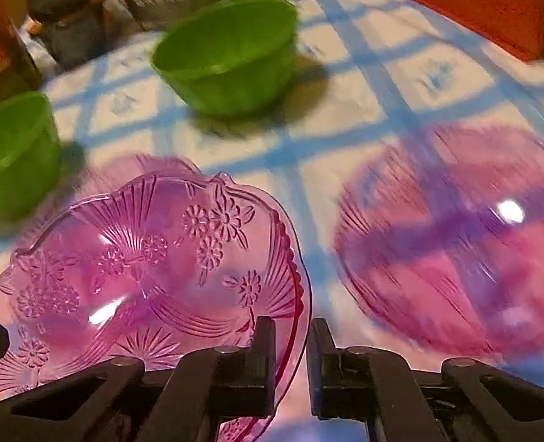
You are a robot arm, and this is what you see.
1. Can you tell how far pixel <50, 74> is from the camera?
66.6 cm.
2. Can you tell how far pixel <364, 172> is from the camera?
36.0 cm.
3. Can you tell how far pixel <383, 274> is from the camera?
29.7 cm.
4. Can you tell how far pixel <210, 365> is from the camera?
9.0 cm.
